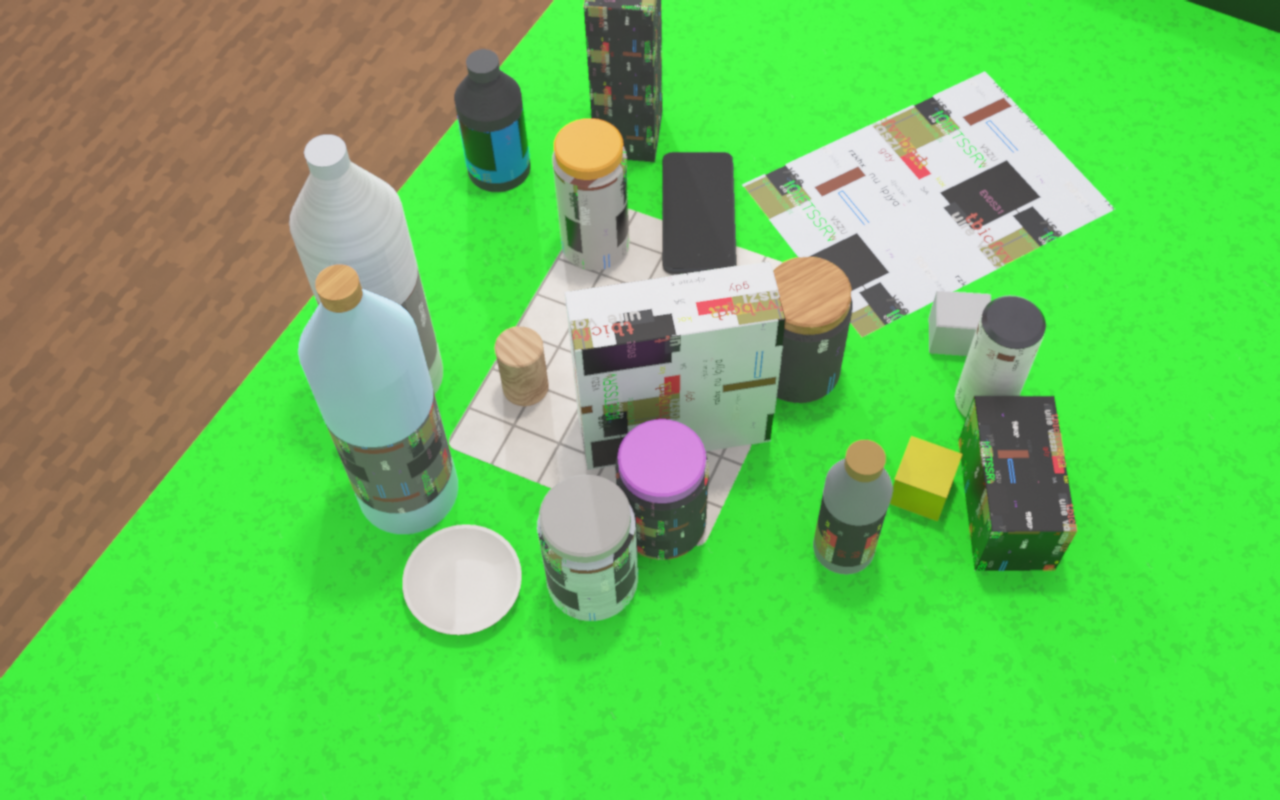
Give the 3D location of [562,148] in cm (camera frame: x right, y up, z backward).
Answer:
(-6.8, 22.0, -125.1)

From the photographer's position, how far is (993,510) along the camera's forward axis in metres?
1.14

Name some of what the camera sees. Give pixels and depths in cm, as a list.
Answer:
- block (955, 321): 127.5 cm
- bottle (492, 125): 133.5 cm

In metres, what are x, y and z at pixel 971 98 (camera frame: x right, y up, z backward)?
(0.342, 0.311, -1.471)

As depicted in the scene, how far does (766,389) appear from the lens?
1.19 metres

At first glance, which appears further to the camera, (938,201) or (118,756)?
(938,201)

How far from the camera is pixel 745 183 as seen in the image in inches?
55.89

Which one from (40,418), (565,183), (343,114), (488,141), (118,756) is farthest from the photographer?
(343,114)

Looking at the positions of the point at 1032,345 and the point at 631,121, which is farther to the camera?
the point at 631,121

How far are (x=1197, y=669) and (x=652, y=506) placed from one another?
0.46 meters

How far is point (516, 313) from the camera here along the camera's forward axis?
1.34 metres

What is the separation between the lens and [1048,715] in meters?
1.14

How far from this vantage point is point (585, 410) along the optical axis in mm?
1168

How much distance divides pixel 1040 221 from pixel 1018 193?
39mm

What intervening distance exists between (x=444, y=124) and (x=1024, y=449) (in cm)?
137.7

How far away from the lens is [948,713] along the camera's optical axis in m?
1.14

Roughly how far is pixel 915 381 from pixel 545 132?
460 millimetres

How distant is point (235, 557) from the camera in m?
1.22
